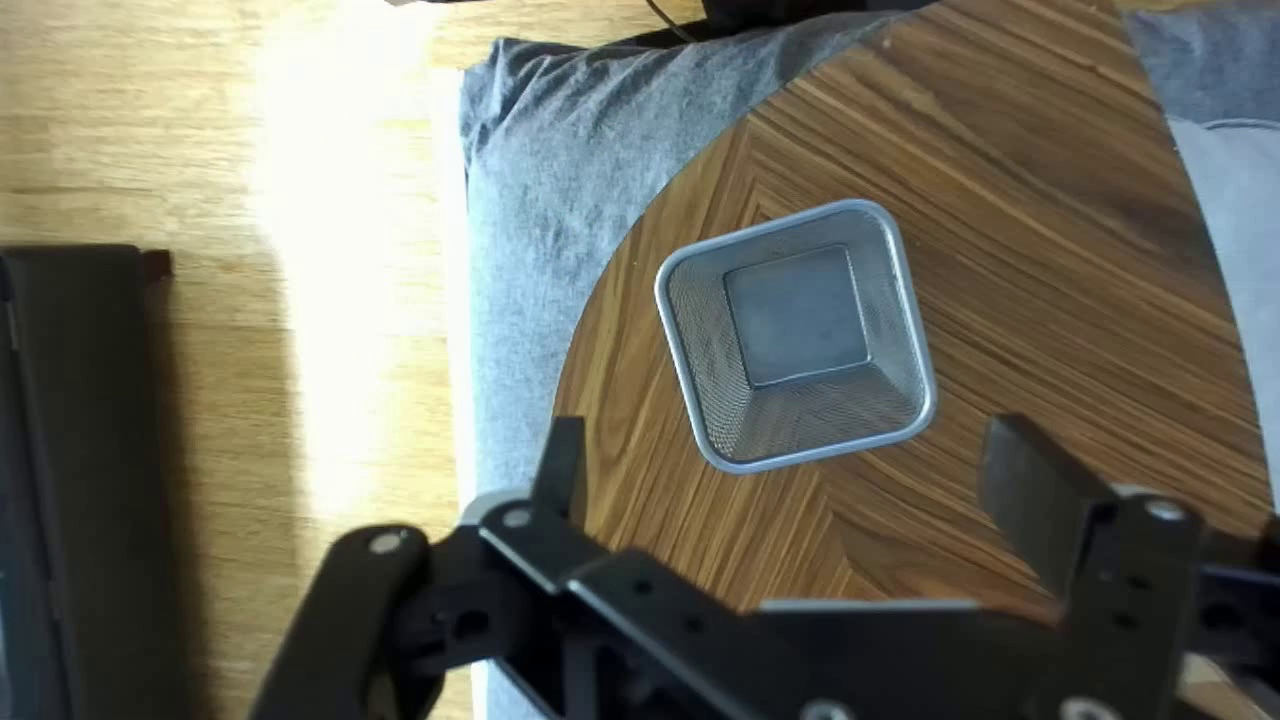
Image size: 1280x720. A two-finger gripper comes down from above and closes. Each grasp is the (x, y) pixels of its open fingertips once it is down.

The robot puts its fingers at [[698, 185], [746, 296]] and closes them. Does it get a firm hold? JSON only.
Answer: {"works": true}

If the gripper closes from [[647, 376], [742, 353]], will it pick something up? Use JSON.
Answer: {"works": true}

